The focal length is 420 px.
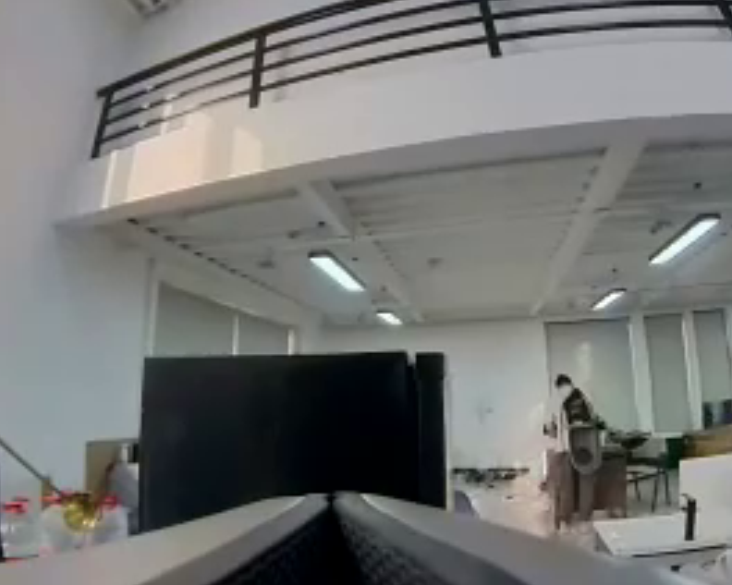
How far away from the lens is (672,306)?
5.439 m

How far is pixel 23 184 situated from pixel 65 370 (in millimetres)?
1444

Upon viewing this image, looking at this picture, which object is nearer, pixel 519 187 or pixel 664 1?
pixel 664 1

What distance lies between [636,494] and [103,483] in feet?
18.987

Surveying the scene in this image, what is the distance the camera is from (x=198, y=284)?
446.2 centimetres

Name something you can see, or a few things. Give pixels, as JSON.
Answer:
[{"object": "stick", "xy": [18, 458]}]

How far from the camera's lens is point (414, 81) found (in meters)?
2.076

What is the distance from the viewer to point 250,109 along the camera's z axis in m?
2.327

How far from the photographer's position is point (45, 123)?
8.565 ft

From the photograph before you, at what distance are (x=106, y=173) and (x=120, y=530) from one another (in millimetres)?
2442

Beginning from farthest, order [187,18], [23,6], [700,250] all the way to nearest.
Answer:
[700,250] → [187,18] → [23,6]

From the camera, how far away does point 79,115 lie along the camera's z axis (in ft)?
9.568

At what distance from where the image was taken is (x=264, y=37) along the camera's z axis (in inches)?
106.92

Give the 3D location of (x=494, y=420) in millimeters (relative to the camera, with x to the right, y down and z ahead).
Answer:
(1839, 1799, 5702)

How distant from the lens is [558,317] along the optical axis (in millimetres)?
5779

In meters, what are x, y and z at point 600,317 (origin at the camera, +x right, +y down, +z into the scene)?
(3.407, 0.357, 5.708)

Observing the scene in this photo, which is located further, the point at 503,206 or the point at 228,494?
the point at 503,206

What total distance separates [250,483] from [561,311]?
603.4cm
